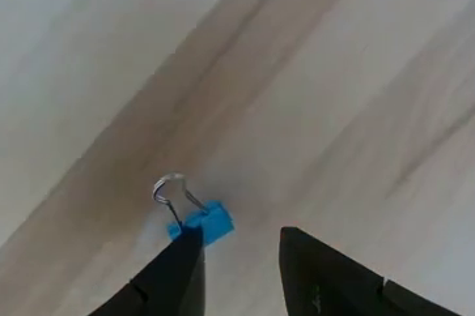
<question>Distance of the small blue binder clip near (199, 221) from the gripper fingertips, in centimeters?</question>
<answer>The gap from the gripper tips to the small blue binder clip near (199, 221) is around 1.3 cm.</answer>
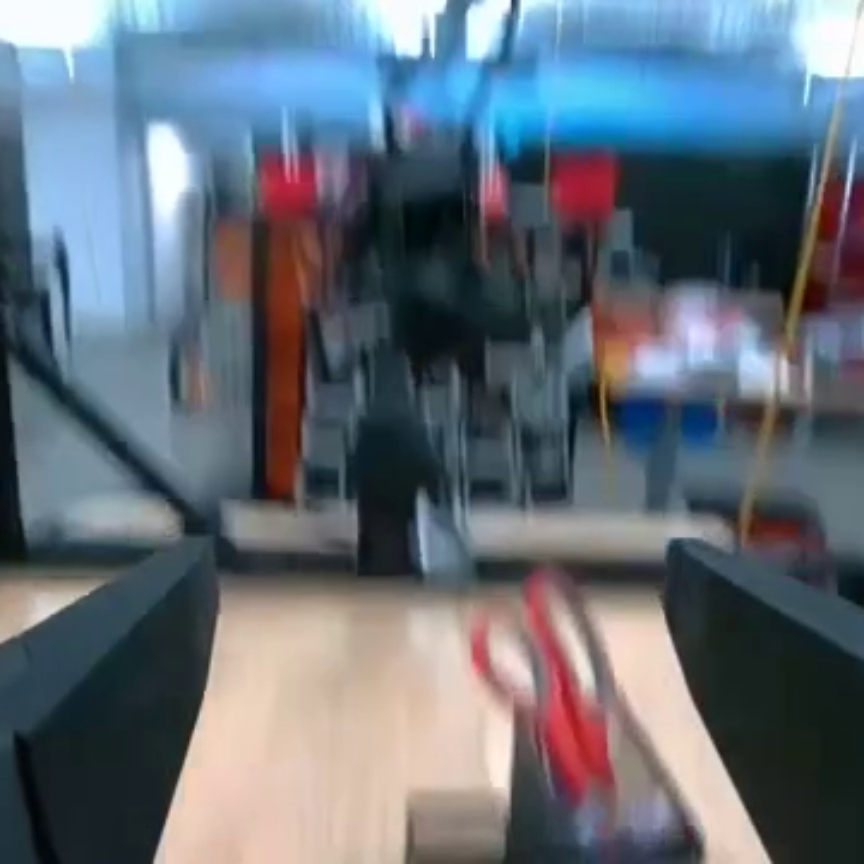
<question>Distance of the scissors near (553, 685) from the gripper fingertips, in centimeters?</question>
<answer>The gap from the gripper tips to the scissors near (553, 685) is around 28.0 cm.</answer>
